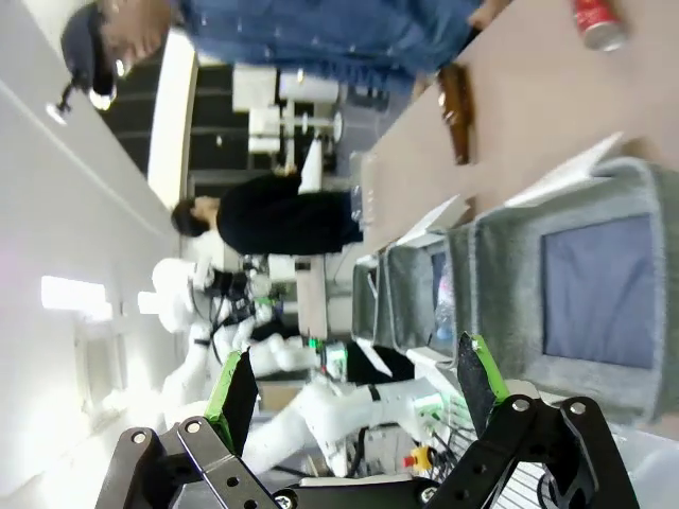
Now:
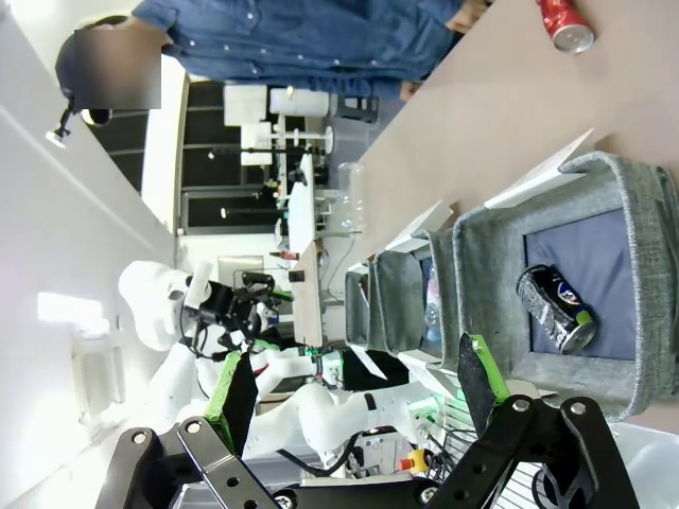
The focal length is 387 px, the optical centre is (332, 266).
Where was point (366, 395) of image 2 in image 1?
[371, 389]
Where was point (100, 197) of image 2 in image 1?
[106, 181]
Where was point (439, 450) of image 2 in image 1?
[443, 448]
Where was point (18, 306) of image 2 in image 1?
[21, 290]
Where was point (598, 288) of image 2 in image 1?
[616, 295]
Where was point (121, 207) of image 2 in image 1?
[127, 191]
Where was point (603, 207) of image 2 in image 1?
[628, 212]
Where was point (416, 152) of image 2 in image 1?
[431, 144]
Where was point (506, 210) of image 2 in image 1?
[527, 210]
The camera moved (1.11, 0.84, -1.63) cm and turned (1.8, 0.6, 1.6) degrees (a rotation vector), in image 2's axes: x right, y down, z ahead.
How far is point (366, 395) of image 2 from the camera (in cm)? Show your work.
In image 1: (371, 389)
Lens distortion: small
Corrected for the turn = (371, 389) rotated by (-1.8, -0.6, -1.6) degrees = (371, 401)
Disparity in y = 401 − 395 = 6 px, too small to triangulate
Depth by eye ≈ 104.6 cm
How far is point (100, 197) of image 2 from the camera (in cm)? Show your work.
In image 1: (106, 181)
Lens distortion: too large to triangulate
Depth by eye ≈ 308.8 cm
